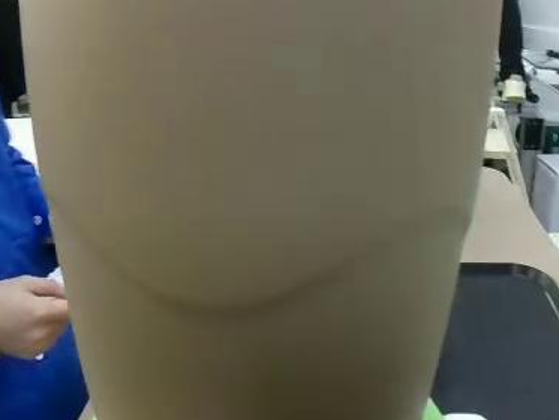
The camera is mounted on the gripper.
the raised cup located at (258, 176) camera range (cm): 6.0
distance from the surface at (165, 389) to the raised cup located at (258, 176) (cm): 3.5
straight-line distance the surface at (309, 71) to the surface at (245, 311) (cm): 3.0
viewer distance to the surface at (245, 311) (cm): 6.6
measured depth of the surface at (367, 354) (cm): 7.4
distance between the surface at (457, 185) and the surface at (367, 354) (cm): 2.7
